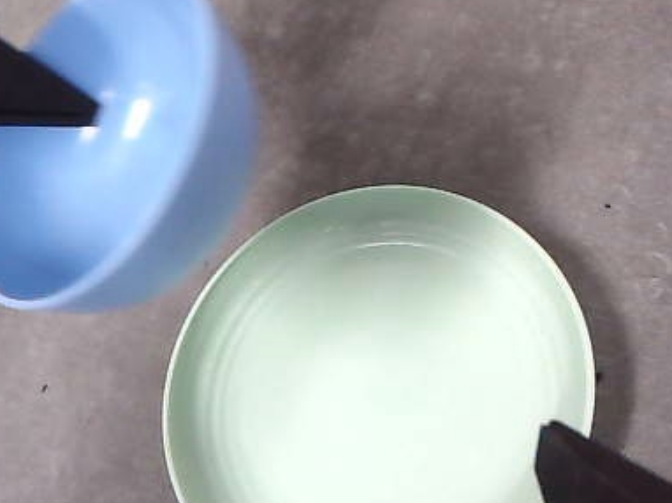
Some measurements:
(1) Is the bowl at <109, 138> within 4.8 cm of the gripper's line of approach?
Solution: no
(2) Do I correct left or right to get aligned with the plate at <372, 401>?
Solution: right
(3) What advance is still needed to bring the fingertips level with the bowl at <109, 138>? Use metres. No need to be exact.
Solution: 0.27 m
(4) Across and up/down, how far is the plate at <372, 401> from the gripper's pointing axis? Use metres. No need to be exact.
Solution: 0.06 m right, 0.12 m down
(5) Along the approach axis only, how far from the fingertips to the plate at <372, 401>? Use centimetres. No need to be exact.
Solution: 21 cm
